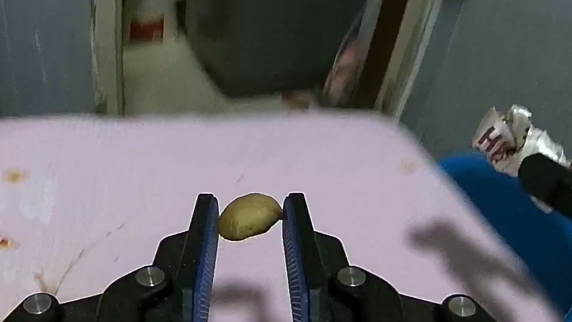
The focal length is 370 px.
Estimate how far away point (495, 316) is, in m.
0.15
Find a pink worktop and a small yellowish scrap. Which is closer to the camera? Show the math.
Pink worktop: pixel (63, 187), depth ~ 20.3 cm
Small yellowish scrap: pixel (249, 216), depth ~ 11.4 cm
Comparison: 11.4 < 20.3
Closer: small yellowish scrap
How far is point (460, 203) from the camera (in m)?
0.23
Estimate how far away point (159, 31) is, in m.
1.54
